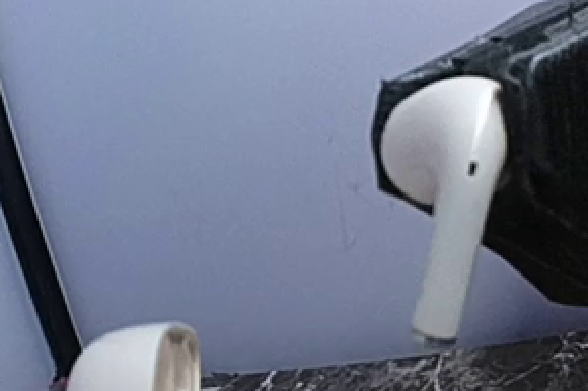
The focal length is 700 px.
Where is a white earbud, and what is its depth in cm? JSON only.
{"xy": [443, 138], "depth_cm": 7.7}
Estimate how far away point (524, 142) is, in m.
0.074
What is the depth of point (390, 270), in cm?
70.7
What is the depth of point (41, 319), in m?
0.867
